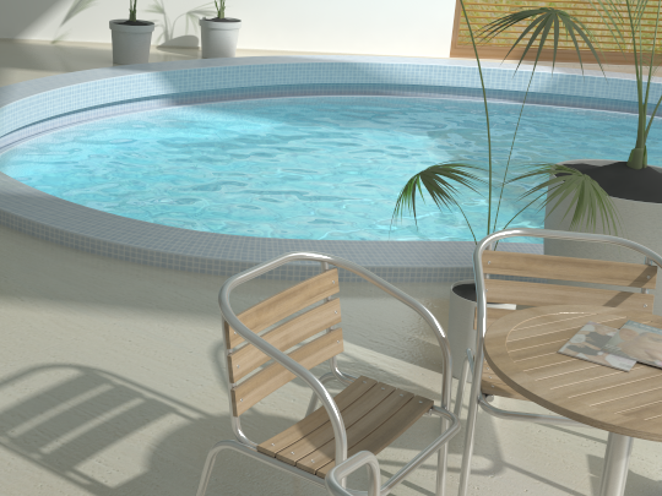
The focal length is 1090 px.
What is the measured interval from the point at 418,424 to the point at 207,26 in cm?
698

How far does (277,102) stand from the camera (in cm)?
984

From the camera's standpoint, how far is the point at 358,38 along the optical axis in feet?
36.1

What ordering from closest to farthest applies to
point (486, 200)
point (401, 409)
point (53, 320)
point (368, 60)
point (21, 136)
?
point (401, 409) < point (53, 320) < point (486, 200) < point (21, 136) < point (368, 60)

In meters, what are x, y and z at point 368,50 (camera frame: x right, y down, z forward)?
(0.38, -2.02, 11.08)

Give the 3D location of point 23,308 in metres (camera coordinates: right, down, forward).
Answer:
(-1.25, 0.25, 4.37)

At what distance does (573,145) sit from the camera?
9.18 metres

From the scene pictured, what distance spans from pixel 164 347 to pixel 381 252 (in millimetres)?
1385

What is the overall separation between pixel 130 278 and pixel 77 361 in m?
0.86

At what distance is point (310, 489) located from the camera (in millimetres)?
3336

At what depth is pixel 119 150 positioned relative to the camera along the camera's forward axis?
781 cm

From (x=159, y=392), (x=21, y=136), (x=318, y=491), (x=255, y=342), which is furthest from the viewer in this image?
(x=21, y=136)

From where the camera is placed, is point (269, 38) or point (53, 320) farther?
point (269, 38)

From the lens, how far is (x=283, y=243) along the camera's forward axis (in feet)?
17.0

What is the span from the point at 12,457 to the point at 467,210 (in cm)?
434

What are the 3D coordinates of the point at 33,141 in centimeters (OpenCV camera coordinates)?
(-219, -78, 783)

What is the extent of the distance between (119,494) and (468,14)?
16.9 m

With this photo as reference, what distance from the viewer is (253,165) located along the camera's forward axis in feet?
25.3

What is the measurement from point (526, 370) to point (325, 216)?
4236 millimetres

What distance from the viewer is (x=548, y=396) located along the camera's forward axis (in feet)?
8.03

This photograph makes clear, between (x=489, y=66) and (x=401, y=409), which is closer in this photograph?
(x=401, y=409)

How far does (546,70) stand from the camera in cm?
1062
